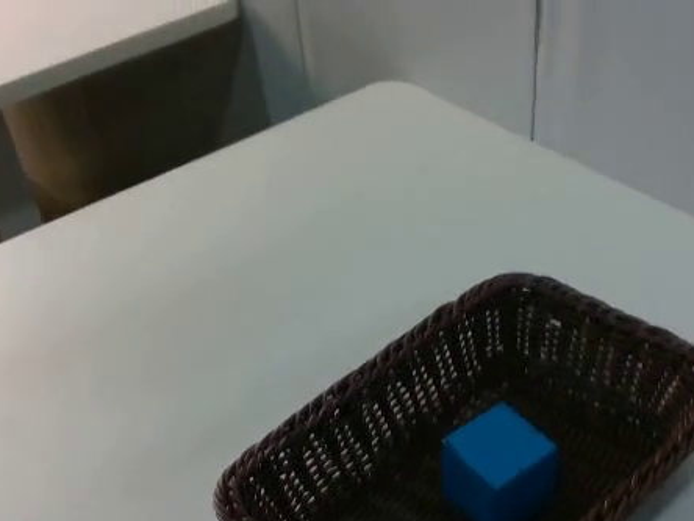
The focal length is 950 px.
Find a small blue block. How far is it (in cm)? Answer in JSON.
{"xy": [500, 462], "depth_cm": 54.6}
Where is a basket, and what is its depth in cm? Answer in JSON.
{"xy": [333, 501], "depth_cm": 59.8}
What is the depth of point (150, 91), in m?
1.541
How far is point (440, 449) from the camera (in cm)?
63.2
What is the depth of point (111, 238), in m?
0.857
